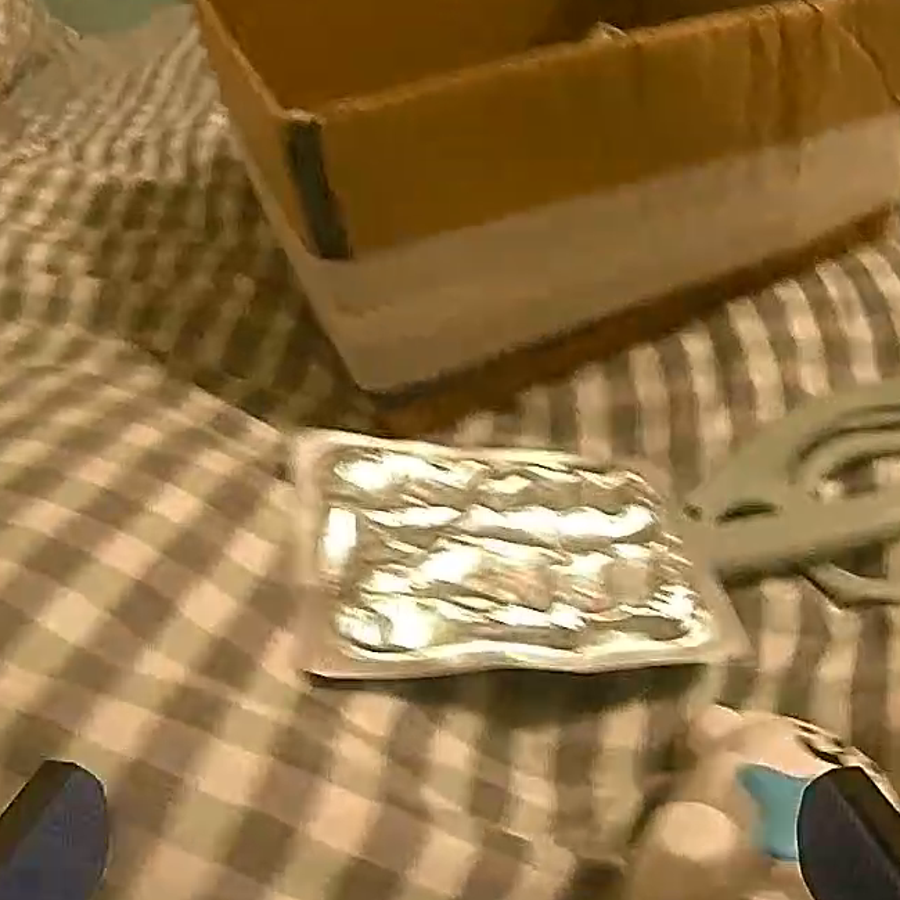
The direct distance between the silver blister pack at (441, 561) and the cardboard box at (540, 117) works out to eleven centimetres.
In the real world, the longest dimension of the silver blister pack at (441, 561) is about nine centimetres.
